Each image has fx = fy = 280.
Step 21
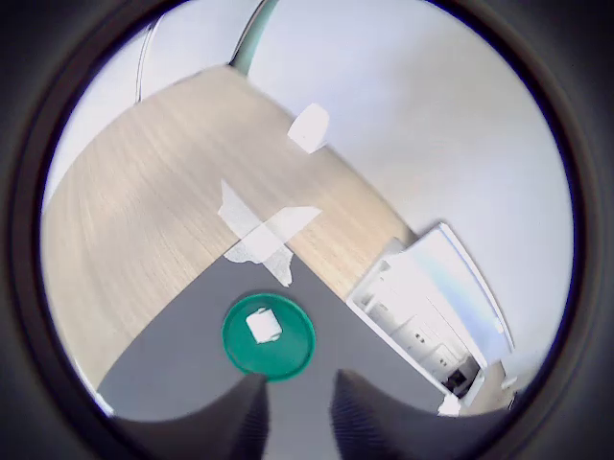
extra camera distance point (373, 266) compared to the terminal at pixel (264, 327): 66 mm
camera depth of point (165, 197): 246 mm
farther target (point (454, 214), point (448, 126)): point (454, 214)
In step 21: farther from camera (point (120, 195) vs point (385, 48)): point (120, 195)
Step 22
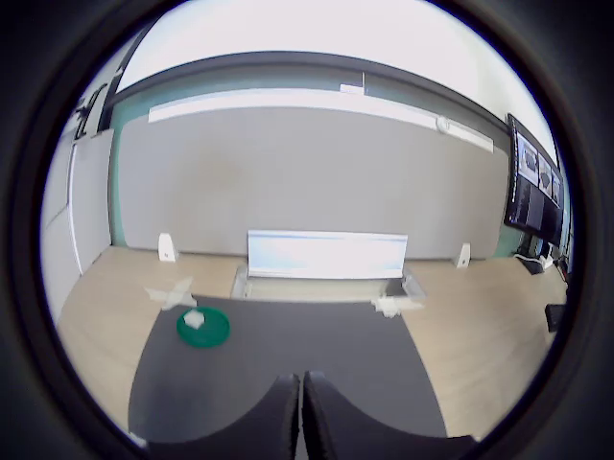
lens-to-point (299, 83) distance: 414 mm
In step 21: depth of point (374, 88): 223 mm
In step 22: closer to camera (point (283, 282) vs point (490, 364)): point (490, 364)
